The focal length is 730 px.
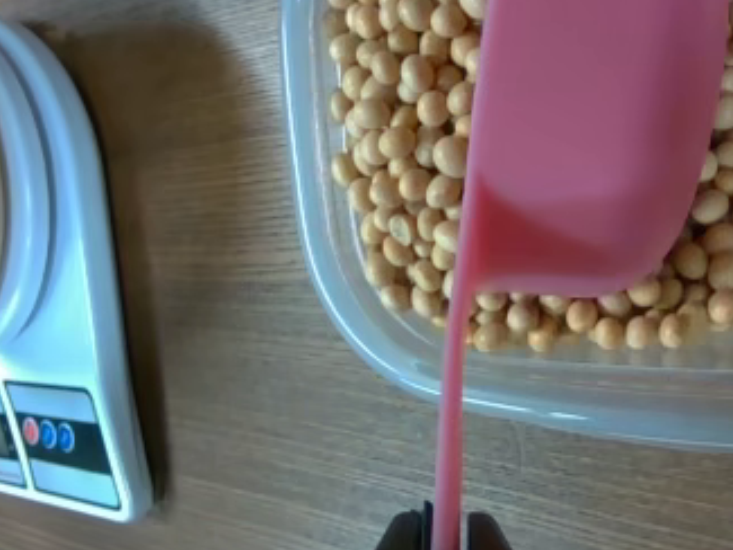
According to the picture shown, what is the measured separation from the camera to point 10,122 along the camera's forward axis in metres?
0.289

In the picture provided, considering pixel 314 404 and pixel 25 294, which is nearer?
pixel 314 404

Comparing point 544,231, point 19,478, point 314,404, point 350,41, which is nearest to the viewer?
point 544,231

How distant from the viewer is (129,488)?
311mm

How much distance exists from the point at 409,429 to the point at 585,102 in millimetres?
157

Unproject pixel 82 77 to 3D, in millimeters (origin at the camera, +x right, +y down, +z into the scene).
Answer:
(-118, -83, 322)

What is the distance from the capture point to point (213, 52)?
274mm

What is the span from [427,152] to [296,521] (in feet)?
0.590

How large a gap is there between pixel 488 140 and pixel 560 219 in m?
0.016

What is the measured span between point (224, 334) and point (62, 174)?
8.9 centimetres

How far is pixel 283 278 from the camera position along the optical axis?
0.266 m

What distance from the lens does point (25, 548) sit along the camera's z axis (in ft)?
1.315

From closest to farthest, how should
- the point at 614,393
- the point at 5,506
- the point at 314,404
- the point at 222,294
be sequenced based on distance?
the point at 614,393 → the point at 314,404 → the point at 222,294 → the point at 5,506

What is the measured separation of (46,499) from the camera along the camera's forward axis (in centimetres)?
35.3

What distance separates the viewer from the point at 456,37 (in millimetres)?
139

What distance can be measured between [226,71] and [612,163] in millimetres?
195

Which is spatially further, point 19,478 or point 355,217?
point 19,478

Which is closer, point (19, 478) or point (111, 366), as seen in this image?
point (111, 366)

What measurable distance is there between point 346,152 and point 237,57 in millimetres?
129

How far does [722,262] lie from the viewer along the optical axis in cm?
12.6

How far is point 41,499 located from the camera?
1.169 ft

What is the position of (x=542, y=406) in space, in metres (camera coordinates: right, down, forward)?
(0.033, 0.024, 0.133)

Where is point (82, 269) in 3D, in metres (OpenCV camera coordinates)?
(-0.110, -0.002, 0.301)
